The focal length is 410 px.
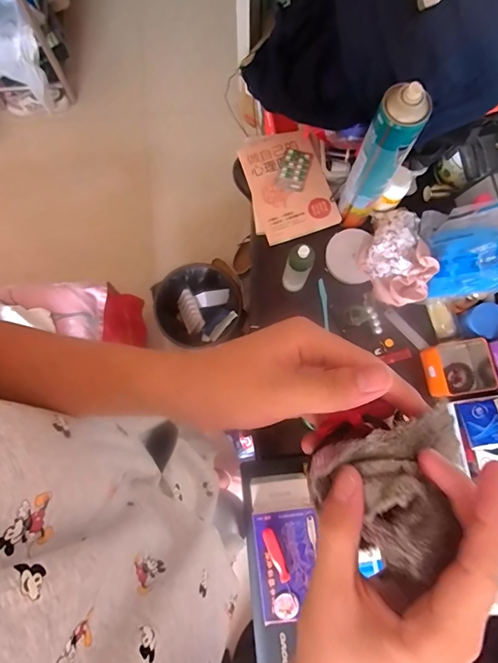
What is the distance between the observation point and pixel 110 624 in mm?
253

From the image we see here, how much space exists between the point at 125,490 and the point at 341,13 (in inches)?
29.08

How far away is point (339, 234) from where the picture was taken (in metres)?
0.792

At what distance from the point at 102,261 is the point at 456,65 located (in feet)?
7.007

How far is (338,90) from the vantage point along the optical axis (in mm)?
669

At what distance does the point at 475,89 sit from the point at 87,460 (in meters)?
0.672

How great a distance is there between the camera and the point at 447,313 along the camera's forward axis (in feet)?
2.449

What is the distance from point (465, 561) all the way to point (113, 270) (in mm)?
2451

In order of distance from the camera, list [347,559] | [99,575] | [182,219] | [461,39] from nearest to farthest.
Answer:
[347,559] < [99,575] < [461,39] < [182,219]

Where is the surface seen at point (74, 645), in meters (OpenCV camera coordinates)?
(-0.096, 0.173, 0.224)

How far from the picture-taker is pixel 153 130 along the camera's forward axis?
6.157 ft

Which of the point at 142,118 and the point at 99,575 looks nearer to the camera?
the point at 99,575

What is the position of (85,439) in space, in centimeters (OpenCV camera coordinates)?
(-12.0, 7.9, 30.0)

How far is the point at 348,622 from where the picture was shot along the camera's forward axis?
191mm

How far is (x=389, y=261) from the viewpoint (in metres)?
0.746

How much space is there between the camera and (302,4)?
691mm

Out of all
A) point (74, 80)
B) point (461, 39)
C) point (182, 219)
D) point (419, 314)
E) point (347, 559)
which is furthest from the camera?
point (182, 219)

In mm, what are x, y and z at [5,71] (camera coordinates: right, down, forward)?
(-885, -948, 1482)

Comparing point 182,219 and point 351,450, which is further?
point 182,219

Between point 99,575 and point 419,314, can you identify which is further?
point 419,314

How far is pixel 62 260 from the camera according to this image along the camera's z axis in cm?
230.3

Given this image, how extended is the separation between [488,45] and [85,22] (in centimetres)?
190.0

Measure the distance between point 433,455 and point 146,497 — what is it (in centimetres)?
26.8
